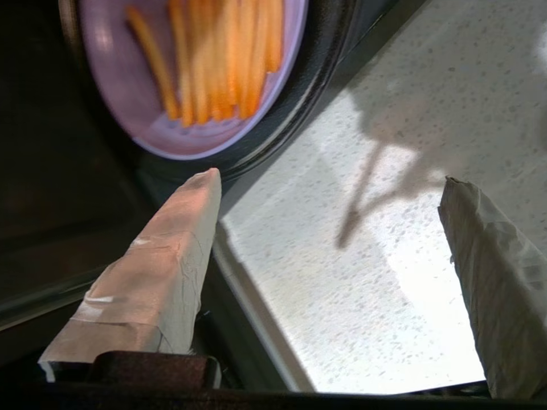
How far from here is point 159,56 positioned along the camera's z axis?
27.7 centimetres

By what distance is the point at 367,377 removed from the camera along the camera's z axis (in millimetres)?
317

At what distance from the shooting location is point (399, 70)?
255mm

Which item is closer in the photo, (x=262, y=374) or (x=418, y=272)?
(x=418, y=272)

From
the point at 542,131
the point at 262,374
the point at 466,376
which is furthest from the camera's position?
the point at 262,374

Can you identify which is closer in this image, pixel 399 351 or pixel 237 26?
pixel 237 26

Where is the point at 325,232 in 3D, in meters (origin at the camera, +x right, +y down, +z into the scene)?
(0.045, 0.024, 0.313)

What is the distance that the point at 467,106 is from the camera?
0.23 metres

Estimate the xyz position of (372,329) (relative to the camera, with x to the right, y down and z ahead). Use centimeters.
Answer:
(8.5, 10.6, 30.6)

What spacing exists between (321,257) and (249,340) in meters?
0.12

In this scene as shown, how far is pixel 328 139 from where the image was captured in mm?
296

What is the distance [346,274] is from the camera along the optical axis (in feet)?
1.01

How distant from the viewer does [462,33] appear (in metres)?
0.23

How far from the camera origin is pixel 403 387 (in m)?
0.30

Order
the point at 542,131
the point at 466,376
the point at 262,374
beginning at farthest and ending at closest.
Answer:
the point at 262,374 > the point at 466,376 > the point at 542,131

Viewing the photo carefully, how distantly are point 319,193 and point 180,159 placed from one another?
0.12 m

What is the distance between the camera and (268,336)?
36.8 centimetres

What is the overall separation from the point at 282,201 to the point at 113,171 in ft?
0.49

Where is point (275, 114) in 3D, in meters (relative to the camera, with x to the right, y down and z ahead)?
(0.002, -0.056, 0.227)

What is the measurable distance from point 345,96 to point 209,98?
0.335 ft

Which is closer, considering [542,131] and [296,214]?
[542,131]

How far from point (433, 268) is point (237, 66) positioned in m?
0.20

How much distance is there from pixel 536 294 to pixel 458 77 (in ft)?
0.65
